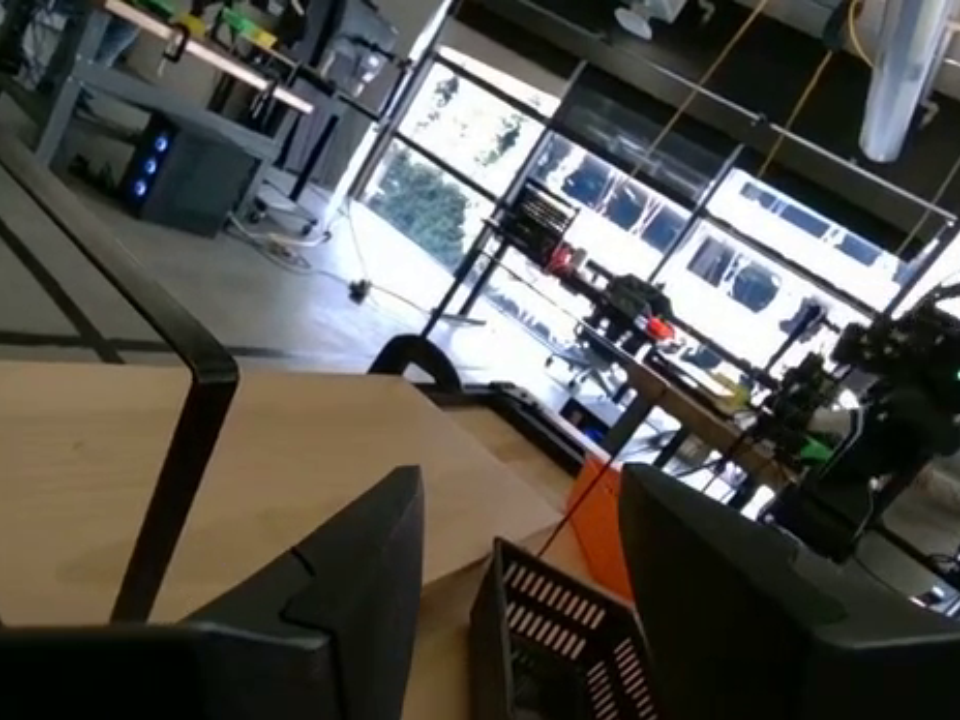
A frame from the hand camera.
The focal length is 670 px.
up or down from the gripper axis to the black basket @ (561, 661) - Down.
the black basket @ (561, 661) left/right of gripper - Right.
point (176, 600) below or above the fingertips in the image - Below.
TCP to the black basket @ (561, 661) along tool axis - 25 cm.
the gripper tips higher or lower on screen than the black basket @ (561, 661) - Higher.
